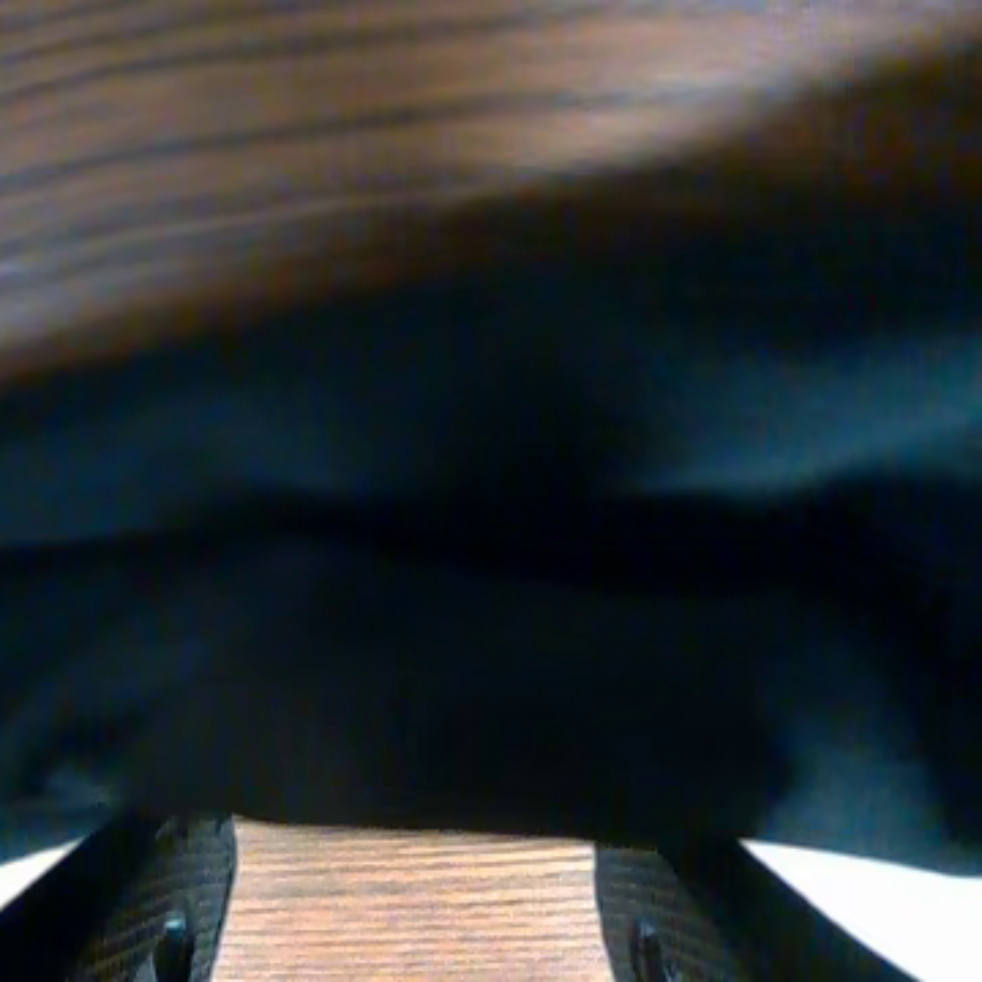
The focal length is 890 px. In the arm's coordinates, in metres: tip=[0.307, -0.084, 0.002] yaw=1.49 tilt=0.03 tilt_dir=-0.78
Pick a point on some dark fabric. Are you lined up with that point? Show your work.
Dark fabric: pixel (754, 533)
Where the gripper would land: (409, 768)
Offset right in the picture: about 0.034 m
Offset up in the picture: about 0.031 m
Picture right, in the arm's axes = (cos(yaw), sin(yaw)) = (cos(1.49), sin(1.49)) = (0.081, 0.997)
Picture up, in the arm's axes = (-sin(yaw), cos(yaw)) = (-0.997, 0.081)
Move = offset right * picture right + offset up * picture up = 0.034 * (0.081, 0.997) + 0.031 * (-0.997, 0.081) = (-0.028, 0.036) m
New position = tip + move = (0.307, -0.084) + (-0.028, 0.036) = (0.279, -0.048) m
Length of the move = sqrt((-0.028)^2 + 0.036^2) = 0.046 m
Lined up (within 0.02 m)? 0.046 >= 0.02, so no
